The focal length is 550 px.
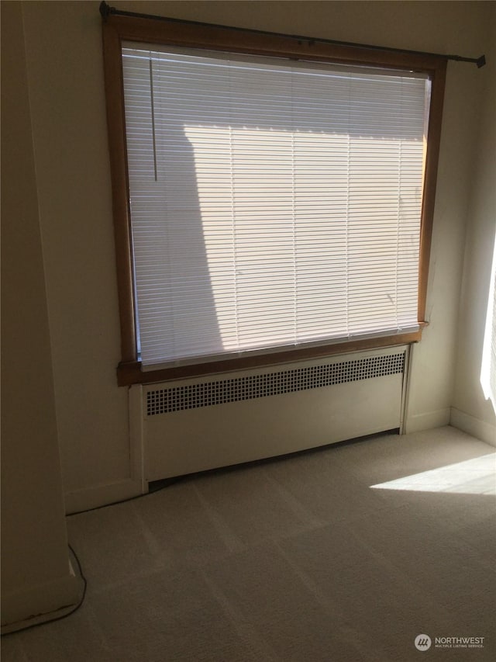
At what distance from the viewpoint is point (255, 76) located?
2639mm

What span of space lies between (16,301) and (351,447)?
2.21 m

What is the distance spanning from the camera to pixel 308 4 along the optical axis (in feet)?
8.84

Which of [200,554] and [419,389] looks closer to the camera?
[200,554]

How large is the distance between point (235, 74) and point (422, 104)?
1155 millimetres

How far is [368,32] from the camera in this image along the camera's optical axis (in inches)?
113

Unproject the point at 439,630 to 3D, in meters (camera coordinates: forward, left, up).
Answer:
(1.90, -0.66, -1.03)

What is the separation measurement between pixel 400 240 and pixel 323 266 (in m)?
0.55

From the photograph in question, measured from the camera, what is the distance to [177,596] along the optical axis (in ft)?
6.79

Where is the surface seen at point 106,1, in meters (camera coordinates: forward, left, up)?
(2.29, 0.59, 1.37)

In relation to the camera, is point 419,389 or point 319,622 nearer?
point 319,622

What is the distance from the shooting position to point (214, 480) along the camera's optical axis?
115 inches

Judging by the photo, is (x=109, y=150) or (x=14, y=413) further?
(x=109, y=150)

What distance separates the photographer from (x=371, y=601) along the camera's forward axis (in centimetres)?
204

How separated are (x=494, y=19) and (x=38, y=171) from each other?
2.68 m

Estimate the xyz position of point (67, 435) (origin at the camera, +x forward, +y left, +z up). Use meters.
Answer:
(2.56, 0.84, -0.49)

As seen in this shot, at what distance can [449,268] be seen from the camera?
3420 mm

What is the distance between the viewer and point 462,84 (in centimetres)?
319

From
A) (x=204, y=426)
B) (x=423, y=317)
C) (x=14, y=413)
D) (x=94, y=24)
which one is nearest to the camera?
(x=14, y=413)

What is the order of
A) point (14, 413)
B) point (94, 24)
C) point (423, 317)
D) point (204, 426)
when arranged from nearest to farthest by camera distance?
point (14, 413), point (94, 24), point (204, 426), point (423, 317)

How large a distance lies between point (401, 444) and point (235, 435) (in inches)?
42.8

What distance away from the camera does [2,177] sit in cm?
168

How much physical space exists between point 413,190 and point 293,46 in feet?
3.49
